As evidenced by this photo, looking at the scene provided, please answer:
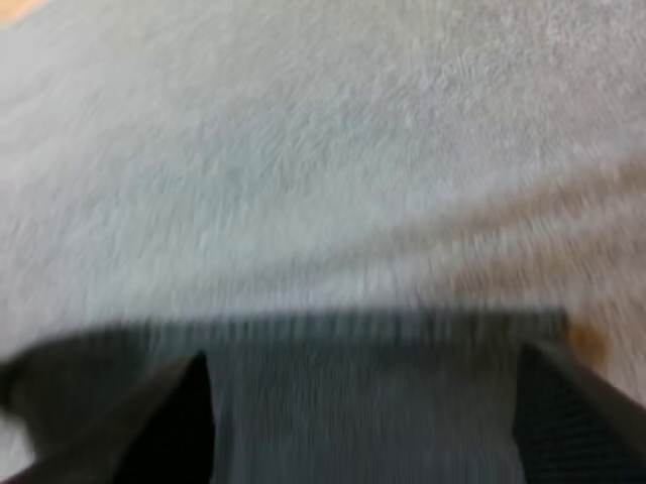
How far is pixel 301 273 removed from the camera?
0.285m

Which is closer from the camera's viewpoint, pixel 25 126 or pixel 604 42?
pixel 604 42

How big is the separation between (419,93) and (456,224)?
64 millimetres

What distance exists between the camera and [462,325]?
0.252m

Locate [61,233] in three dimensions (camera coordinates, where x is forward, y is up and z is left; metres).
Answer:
(0.348, 0.010, 0.151)

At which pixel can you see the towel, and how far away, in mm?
(364, 393), 262 mm

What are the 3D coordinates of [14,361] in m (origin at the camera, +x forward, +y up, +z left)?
(0.344, -0.061, 0.175)

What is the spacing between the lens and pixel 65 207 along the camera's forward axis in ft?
1.151

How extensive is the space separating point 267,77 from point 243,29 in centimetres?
3.3

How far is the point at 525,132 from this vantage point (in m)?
0.257

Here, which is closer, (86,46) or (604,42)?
(604,42)

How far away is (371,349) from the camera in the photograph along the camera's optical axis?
26.5 centimetres

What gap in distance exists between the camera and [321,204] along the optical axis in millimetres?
288

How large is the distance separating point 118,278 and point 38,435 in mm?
92

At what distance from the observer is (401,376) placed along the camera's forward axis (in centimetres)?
25.8

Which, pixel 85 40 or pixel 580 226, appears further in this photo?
pixel 85 40

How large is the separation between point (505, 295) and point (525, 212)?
35 millimetres

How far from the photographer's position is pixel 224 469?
28.0cm
